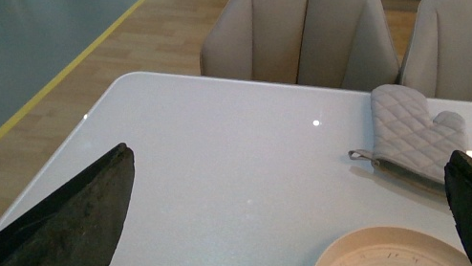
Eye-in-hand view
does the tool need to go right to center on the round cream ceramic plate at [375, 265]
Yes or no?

yes

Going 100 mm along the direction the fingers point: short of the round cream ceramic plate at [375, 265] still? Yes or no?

yes

